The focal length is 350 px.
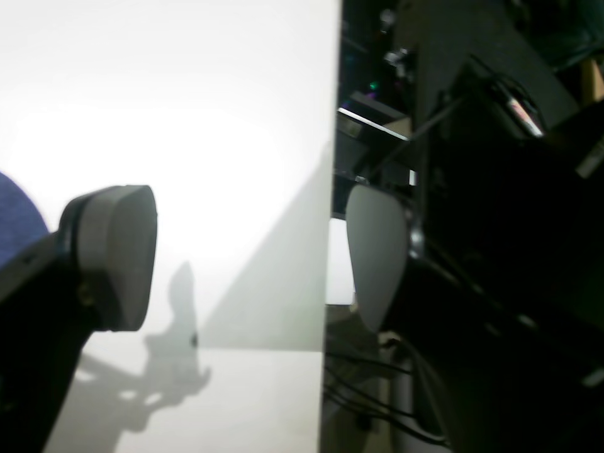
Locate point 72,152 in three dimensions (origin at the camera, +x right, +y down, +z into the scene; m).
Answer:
(-0.172, -0.055, 0.242)

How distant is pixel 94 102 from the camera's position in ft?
0.83

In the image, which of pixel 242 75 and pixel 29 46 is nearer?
pixel 29 46

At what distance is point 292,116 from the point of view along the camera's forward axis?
0.38m

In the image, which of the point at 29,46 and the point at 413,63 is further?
the point at 413,63

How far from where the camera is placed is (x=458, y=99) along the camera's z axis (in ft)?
1.24

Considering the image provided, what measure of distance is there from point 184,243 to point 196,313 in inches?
2.52

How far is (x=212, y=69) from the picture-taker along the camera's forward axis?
0.32 metres

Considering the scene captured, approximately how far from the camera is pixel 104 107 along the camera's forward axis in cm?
25.7

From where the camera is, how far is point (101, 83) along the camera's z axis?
25.6 centimetres

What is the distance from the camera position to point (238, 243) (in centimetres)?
33.2

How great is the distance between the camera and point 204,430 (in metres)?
0.30

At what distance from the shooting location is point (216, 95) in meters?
0.32

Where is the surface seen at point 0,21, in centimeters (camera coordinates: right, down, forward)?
(-20.5, -14.0, 21.5)

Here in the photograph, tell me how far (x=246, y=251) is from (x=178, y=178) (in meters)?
0.10

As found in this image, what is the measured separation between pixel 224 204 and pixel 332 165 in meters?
0.15

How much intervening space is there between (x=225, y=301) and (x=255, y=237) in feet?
0.22

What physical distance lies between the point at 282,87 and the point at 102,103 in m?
0.18

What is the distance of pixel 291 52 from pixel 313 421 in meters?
0.41

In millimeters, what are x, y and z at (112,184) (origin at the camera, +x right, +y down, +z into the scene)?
(-150, -34, 261)
